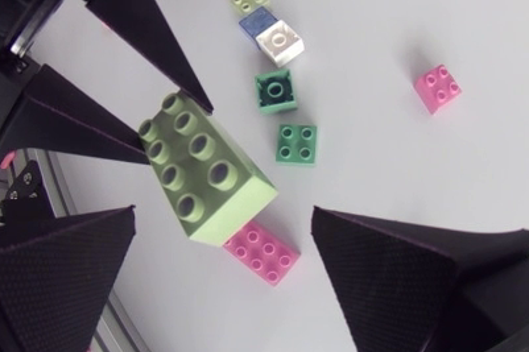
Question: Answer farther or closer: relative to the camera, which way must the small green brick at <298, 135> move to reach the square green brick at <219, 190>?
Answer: closer

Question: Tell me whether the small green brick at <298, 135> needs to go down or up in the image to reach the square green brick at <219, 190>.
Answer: down

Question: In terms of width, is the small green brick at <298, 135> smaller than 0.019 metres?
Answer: no

